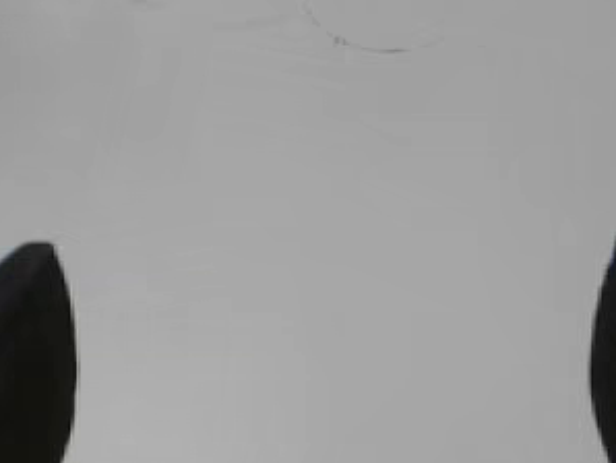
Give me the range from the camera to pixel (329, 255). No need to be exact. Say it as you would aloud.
fifteen inches
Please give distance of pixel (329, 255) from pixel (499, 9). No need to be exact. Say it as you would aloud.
six inches
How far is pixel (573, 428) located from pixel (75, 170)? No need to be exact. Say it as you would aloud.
eight inches
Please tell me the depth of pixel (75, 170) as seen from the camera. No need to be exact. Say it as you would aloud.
sixteen inches
